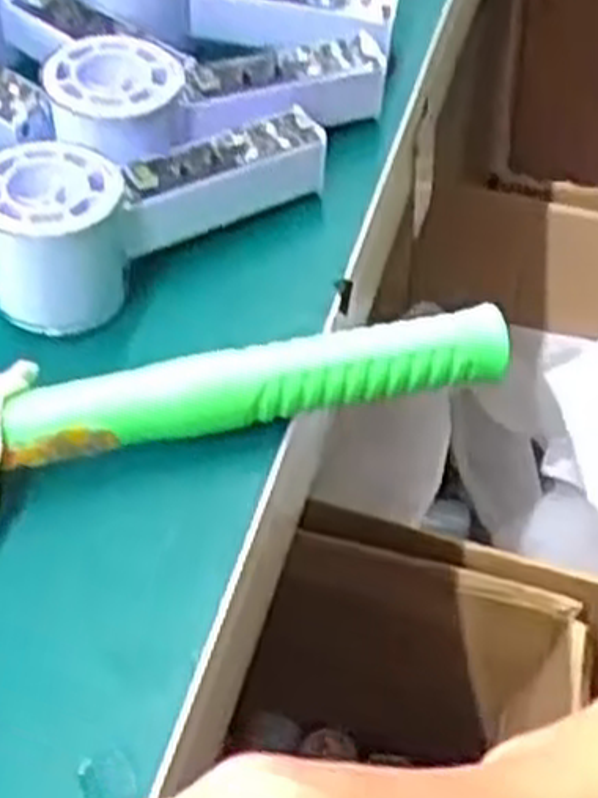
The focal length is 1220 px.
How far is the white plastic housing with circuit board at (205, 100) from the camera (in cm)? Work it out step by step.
Edges: (48, 100), (382, 98)
Actual size: about 14.7 cm
Size in pixels = sqrt((382 - 48)^2 + (100 - 98)^2) = 334 px
Distance from the camera = focal length * actual size / size in pixels = 1220 * 14.7 / 334 = 53.7 cm
